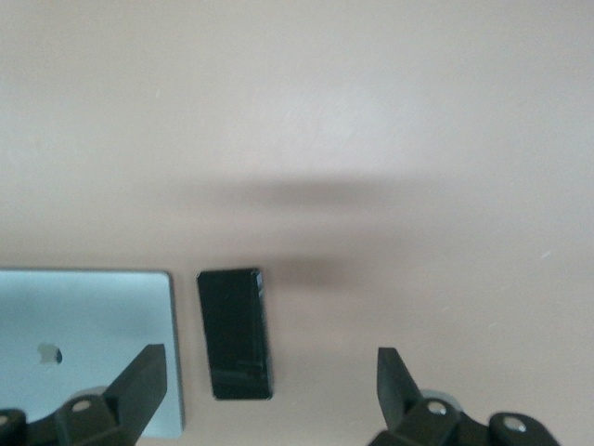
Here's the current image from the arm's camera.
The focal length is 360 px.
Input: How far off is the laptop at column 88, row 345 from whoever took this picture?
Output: 42.4 cm.
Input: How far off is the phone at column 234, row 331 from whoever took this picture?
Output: 40.8 cm.
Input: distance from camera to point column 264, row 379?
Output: 41.5 cm.
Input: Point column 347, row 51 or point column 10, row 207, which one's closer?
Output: Point column 347, row 51.
